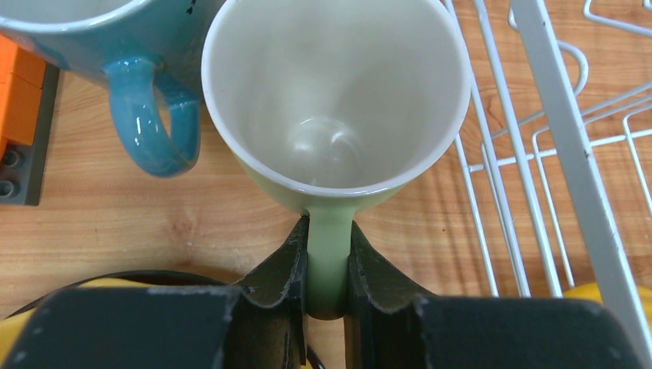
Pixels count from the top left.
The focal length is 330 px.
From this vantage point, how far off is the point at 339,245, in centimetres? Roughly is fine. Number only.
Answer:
11
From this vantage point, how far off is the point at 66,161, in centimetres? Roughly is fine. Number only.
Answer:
19
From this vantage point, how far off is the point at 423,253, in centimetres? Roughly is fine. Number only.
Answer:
20
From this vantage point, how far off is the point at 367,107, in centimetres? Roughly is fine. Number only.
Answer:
16
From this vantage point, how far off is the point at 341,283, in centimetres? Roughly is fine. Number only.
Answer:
11
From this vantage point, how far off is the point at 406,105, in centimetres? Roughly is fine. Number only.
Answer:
13
